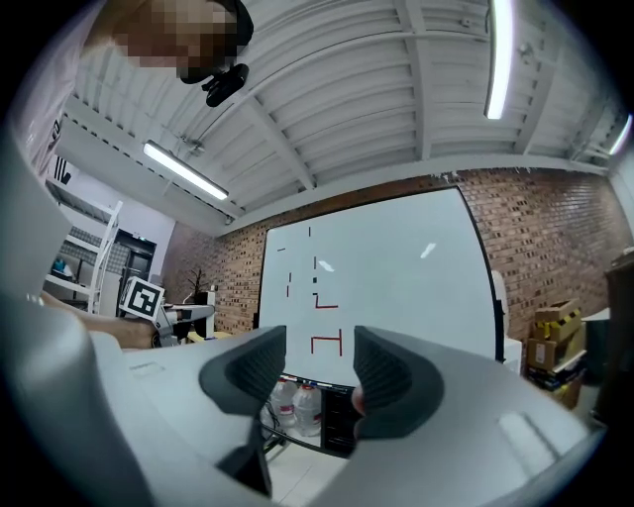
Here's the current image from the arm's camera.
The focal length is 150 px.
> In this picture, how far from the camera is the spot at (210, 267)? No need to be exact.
Maybe 8 ft.
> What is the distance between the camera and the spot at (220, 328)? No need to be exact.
Depth: 6 ft.
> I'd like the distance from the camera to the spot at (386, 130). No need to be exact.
About 4 ft from the camera.
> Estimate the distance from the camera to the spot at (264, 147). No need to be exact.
Somewhere near 5 ft.
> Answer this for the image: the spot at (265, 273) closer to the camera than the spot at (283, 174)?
Yes.
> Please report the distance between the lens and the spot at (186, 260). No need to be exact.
Approximately 11 ft.
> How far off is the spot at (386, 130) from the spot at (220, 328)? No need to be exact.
They're about 12 ft apart.
